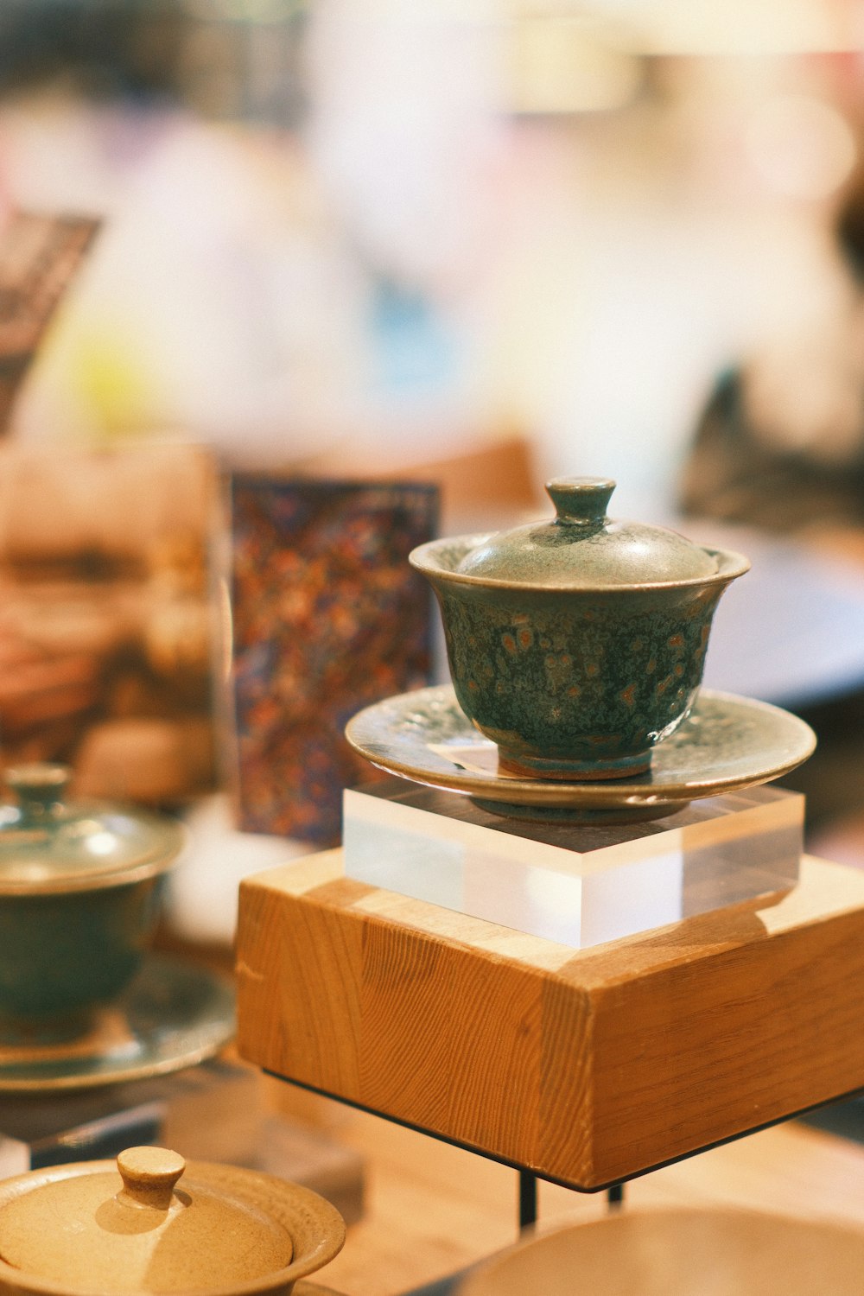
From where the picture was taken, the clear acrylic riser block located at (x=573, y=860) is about 0.655 metres away.
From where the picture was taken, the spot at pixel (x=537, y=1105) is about 0.653 metres away.
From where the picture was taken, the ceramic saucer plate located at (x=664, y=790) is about 0.649 metres away.
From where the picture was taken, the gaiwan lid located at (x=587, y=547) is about 0.665 metres away.
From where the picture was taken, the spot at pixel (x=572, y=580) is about 0.653 metres away.
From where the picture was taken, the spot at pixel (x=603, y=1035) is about 0.641 metres away.
